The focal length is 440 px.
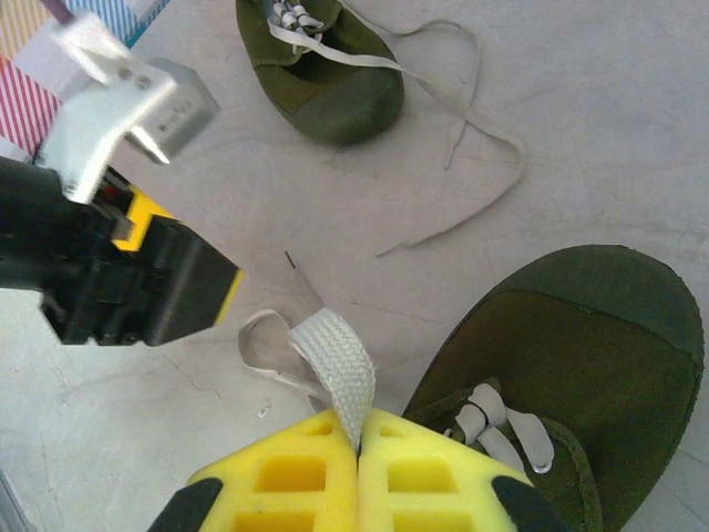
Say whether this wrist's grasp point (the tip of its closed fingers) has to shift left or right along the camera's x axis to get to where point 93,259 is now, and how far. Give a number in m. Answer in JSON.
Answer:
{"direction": "left", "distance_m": 0.108}

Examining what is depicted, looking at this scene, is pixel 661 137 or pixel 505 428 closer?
pixel 505 428

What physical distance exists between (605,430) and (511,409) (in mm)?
37

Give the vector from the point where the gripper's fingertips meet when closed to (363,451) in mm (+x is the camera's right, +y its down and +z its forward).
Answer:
(1, -5, -21)

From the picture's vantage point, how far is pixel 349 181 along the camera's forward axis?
1.108ft

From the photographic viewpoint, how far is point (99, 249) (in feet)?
0.596

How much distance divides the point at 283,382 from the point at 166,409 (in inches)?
3.81

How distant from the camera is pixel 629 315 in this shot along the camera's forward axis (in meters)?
0.186

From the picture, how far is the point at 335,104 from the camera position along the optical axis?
1.064 feet

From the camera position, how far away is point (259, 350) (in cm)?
30.4

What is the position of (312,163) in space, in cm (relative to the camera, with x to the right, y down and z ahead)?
(-3.0, -8.7, 36.3)

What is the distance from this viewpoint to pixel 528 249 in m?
0.257

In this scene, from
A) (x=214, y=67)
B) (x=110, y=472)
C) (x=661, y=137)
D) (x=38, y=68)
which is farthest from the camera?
(x=38, y=68)

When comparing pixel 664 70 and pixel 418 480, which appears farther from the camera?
pixel 664 70

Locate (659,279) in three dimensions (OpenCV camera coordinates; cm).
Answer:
(13.7, 0.5, 19.0)

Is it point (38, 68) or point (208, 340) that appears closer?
point (208, 340)

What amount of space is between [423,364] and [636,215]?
0.146 m

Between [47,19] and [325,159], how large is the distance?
0.507 m

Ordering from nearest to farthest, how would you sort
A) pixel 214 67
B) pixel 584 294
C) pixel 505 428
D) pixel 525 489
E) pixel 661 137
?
pixel 525 489 → pixel 505 428 → pixel 584 294 → pixel 661 137 → pixel 214 67

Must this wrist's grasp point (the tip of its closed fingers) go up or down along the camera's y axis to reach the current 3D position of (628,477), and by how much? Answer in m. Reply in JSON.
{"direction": "down", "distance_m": 0.045}

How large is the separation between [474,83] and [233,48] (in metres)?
0.307

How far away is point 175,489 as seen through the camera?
282 millimetres

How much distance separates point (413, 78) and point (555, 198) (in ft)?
0.543

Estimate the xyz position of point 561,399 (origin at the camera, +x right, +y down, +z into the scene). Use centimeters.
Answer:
(8.6, 5.4, 17.6)

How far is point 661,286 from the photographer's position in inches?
7.41

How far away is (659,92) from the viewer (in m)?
0.267

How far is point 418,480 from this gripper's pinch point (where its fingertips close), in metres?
0.022
